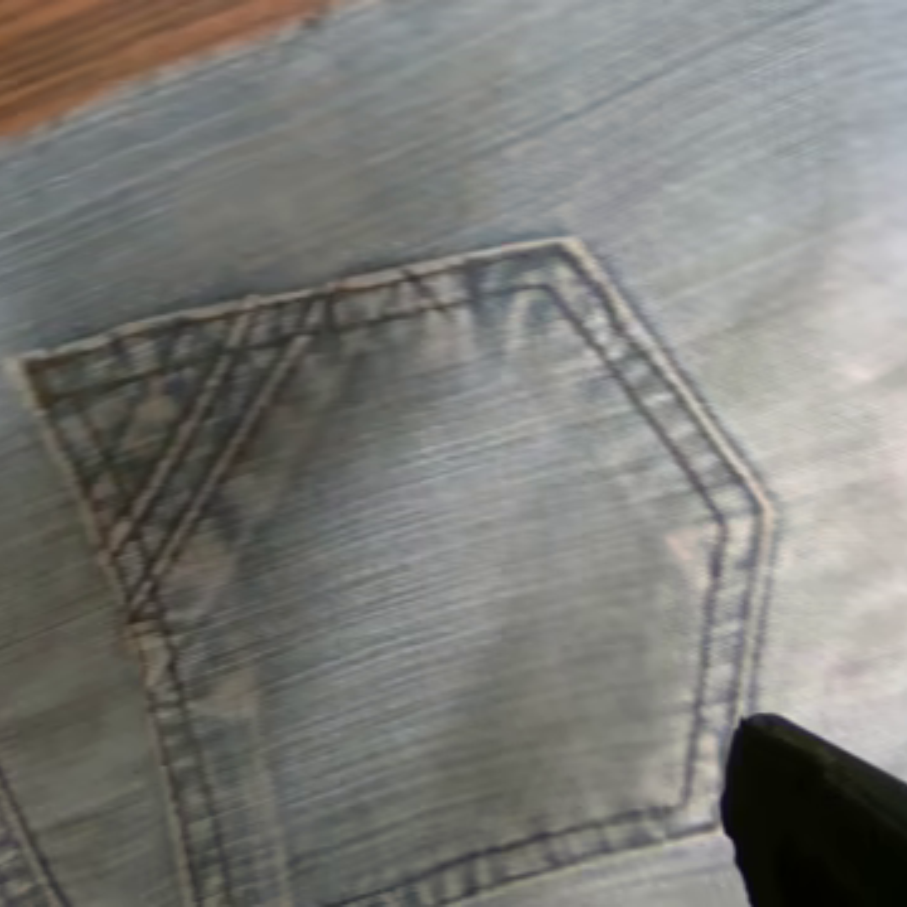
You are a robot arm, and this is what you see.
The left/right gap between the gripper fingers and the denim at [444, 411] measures 0.021 metres right.
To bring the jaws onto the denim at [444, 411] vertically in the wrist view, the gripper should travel 0.007 metres up.
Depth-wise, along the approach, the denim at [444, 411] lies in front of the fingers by 0.083 metres.
